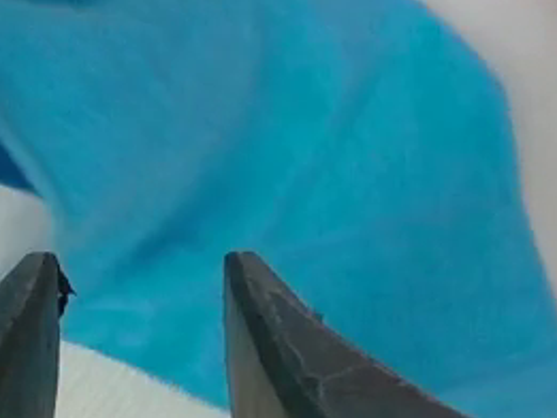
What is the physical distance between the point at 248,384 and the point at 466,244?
29.8 centimetres

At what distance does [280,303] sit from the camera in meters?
0.121

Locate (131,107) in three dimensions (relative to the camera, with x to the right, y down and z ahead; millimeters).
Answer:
(-61, -41, 371)

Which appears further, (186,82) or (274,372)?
(186,82)

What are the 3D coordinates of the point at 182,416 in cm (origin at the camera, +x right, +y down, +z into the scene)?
(-4.2, 8.8, 39.4)

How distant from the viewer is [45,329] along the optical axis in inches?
5.26

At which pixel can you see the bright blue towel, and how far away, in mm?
(231, 120), 389 mm

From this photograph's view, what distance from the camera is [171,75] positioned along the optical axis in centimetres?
37.5

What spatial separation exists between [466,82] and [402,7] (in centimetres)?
4.3

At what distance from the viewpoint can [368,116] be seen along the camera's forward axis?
40.9cm

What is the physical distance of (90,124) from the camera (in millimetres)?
366

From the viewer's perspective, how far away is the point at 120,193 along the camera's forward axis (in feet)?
1.225

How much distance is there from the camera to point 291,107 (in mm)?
401

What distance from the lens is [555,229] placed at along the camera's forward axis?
425mm

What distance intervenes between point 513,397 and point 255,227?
0.437 ft

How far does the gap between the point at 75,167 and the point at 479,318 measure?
185 millimetres

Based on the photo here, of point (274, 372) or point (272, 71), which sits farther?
point (272, 71)
